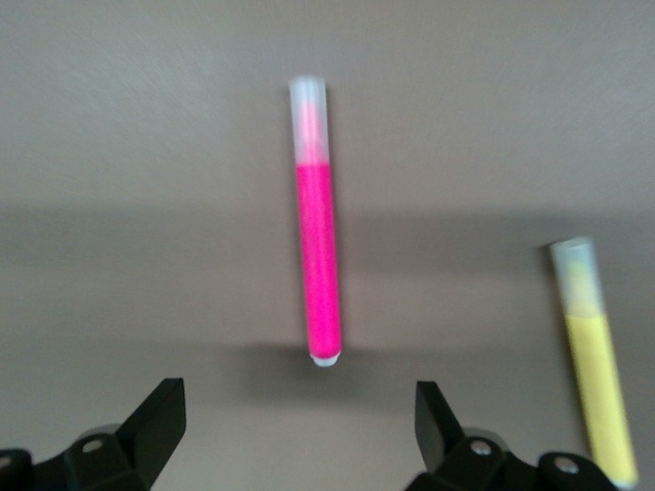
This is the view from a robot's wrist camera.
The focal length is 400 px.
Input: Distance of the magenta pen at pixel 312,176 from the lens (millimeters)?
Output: 172
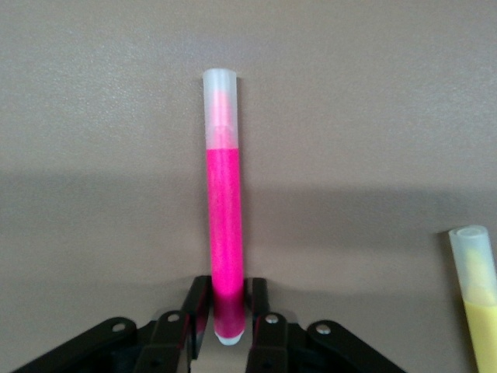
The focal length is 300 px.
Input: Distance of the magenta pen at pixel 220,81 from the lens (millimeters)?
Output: 133
